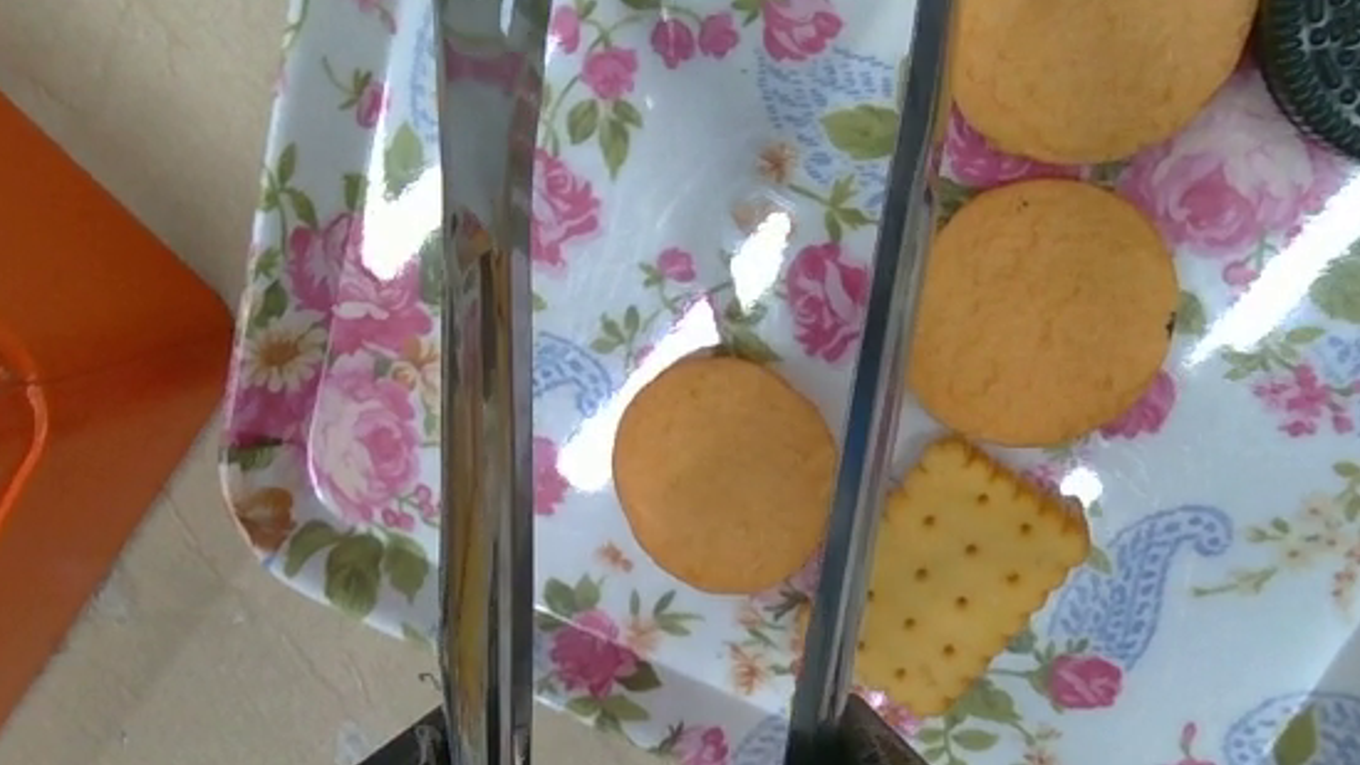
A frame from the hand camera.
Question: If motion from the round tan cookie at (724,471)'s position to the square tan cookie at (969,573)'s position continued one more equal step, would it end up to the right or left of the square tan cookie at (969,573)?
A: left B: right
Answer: B

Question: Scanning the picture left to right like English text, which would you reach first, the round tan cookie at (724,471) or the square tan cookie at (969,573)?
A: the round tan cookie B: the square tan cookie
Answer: A

